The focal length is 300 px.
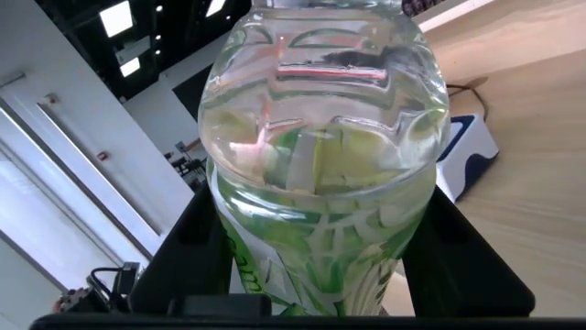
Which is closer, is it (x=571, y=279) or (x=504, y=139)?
(x=571, y=279)

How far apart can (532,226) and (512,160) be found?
12.1cm

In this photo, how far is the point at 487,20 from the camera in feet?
1.94

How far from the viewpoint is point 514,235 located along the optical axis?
0.30m

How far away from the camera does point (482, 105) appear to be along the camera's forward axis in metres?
0.55

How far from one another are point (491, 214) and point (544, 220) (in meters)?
0.05

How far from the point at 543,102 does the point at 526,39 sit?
18.8 cm

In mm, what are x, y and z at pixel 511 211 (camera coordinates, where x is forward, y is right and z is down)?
(327, 241, 51)

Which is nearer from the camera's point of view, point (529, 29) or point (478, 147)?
point (478, 147)

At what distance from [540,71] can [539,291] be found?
454 millimetres

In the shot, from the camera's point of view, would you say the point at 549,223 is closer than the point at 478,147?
Yes

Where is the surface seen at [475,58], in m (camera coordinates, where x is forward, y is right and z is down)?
(0.660, 0.407, -0.235)

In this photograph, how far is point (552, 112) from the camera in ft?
1.37

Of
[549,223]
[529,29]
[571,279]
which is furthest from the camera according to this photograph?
[529,29]

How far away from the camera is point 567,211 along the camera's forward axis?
289 mm

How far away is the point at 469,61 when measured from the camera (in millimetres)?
676

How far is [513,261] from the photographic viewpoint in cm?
28.2

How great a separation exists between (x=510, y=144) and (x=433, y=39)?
39.4 centimetres

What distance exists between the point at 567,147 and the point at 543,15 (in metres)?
0.31

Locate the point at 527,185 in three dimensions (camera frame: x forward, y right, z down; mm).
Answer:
(341, 270, 24)

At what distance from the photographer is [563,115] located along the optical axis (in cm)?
40.0

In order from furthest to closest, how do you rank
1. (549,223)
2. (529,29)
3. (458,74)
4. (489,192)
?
(458,74)
(529,29)
(489,192)
(549,223)

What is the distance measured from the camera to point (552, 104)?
1.416 feet
